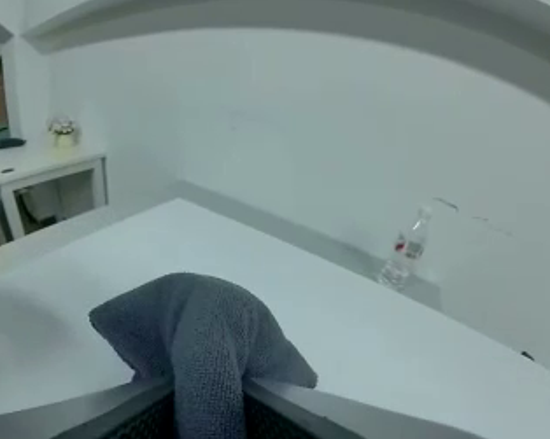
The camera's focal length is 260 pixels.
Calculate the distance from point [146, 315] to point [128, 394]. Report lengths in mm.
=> Approximately 39 mm
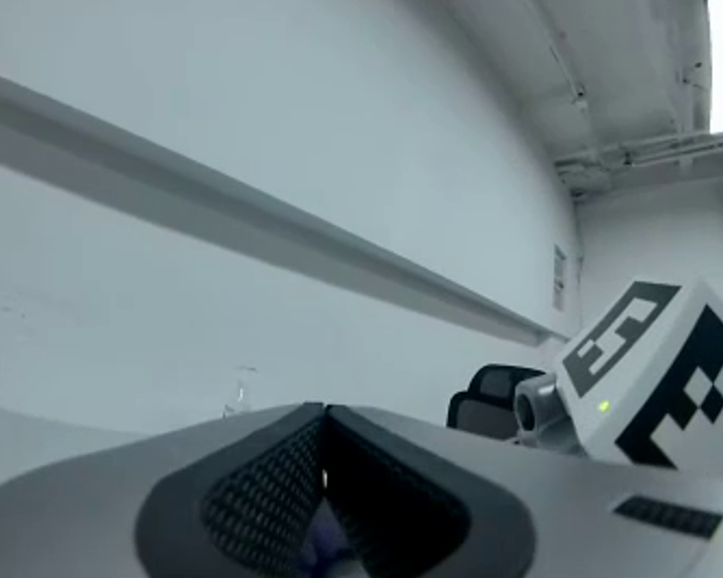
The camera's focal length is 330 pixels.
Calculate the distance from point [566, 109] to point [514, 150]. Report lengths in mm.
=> Approximately 773 mm
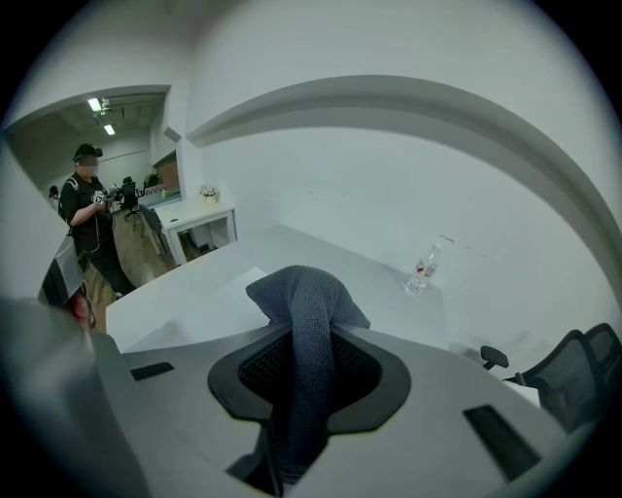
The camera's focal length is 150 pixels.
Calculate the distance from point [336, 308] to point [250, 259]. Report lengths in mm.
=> Approximately 581 mm
